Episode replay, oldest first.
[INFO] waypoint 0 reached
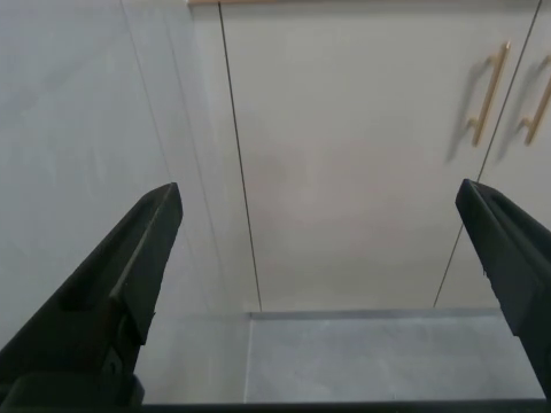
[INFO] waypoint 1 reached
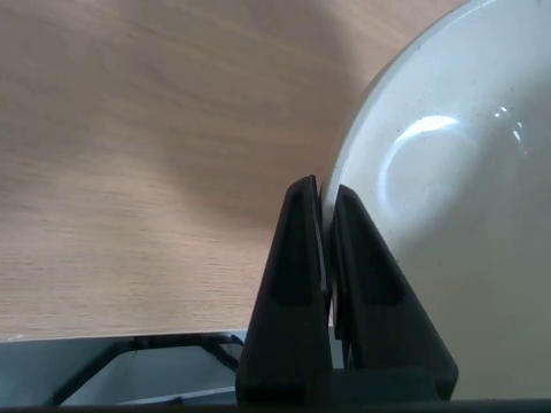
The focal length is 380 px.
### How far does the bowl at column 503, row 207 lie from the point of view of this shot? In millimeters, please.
160

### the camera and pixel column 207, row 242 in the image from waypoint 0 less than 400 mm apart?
No

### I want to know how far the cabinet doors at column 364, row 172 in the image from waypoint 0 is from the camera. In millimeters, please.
592

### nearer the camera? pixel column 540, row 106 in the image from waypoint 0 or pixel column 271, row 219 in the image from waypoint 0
pixel column 540, row 106 in the image from waypoint 0

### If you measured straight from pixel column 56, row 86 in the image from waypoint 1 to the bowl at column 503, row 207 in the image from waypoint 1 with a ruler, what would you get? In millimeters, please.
184

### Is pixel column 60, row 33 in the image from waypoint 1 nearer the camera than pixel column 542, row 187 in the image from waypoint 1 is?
Yes

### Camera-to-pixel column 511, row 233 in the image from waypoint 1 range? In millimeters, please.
160

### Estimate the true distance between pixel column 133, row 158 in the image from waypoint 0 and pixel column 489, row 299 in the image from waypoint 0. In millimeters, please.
806

